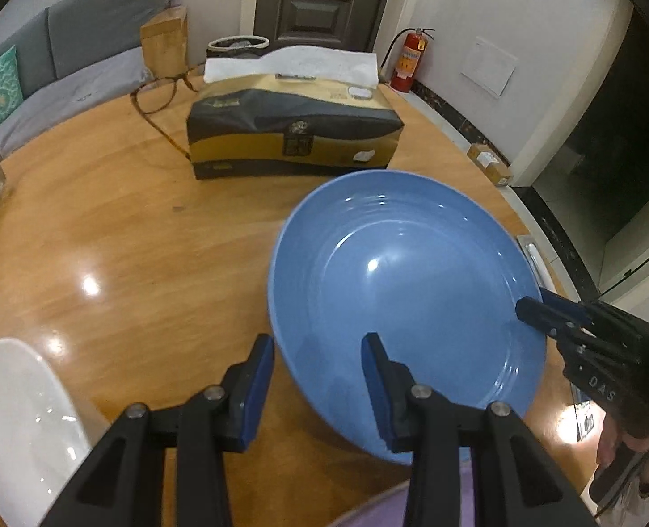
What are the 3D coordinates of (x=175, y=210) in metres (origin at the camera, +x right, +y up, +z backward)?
(-0.110, 0.040, -0.180)

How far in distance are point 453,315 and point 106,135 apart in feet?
1.290

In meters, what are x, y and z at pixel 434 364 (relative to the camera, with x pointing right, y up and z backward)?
(0.069, -0.062, -0.151)

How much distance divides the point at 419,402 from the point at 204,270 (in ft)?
0.465

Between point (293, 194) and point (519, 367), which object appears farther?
point (293, 194)

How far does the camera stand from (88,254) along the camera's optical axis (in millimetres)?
147

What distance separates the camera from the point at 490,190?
10.59 inches

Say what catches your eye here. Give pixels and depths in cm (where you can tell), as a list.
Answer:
- big blue plate [408,298]: 17.3 cm
- white bowl [20,432]
- tissue box [292,132]: 16.9 cm

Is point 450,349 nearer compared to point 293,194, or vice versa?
point 450,349

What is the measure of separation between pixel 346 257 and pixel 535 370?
0.513 feet

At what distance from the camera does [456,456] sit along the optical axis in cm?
4.8

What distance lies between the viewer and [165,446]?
0.198 feet

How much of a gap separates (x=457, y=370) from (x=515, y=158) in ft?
4.861

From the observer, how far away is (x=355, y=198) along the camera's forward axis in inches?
7.41

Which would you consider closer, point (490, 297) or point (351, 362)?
point (351, 362)

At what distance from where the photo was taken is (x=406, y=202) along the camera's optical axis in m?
0.200

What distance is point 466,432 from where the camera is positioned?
0.062 metres

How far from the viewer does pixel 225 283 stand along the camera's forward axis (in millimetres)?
158
